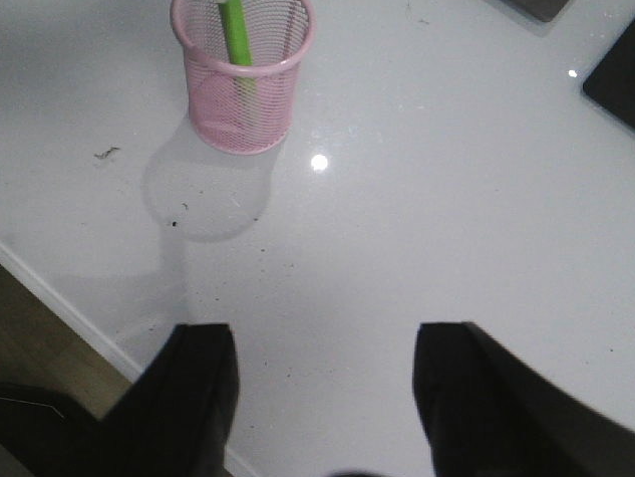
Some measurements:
Check if pixel (318, 345) is closer to camera than pixel (459, 92). Answer in JSON.
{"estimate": true}
How far into the scene is pixel (270, 181), counting from the camera? [cm] Answer in JSON.
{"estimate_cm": 38.0}
Find the distance between pixel (482, 237) and the camera. [cm] Answer in JSON.
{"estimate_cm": 39.3}
